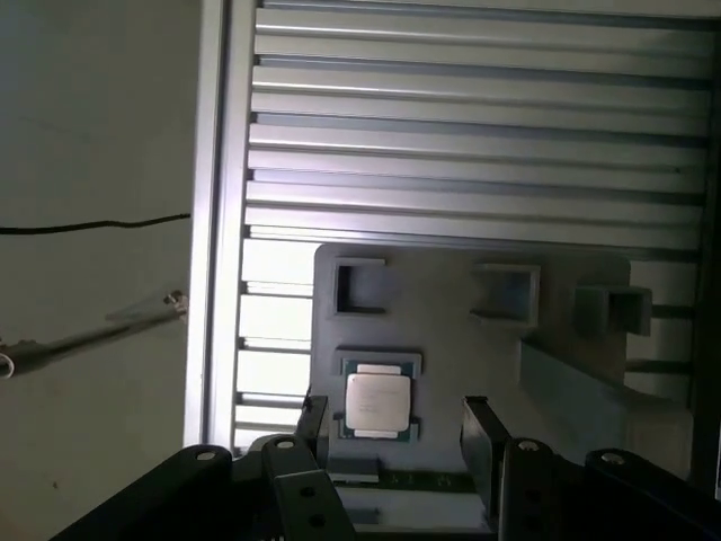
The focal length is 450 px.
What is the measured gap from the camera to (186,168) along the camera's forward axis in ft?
3.743

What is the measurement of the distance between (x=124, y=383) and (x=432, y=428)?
3.610 ft

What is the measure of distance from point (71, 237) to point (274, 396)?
1.101m

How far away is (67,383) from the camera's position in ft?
3.822

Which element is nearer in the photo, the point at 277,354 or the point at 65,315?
the point at 277,354

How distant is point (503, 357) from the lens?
307mm

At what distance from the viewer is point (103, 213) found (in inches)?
45.17

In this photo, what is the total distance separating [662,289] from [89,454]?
136.0 centimetres

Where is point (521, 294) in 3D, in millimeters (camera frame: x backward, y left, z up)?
(-283, -101, -12)

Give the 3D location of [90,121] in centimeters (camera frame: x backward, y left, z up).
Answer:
(-114.3, 70.2, 40.1)

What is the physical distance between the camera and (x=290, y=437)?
11.9 centimetres

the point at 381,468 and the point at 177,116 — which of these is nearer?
the point at 381,468

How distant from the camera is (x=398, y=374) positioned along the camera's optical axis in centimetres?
29.5

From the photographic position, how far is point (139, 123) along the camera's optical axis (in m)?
1.139

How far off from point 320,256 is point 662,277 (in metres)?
0.240

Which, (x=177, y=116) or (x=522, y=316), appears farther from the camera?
(x=177, y=116)

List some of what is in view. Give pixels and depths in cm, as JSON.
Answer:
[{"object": "cpu", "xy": [377, 401], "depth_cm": 29.4}]

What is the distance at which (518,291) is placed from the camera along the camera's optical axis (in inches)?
11.32
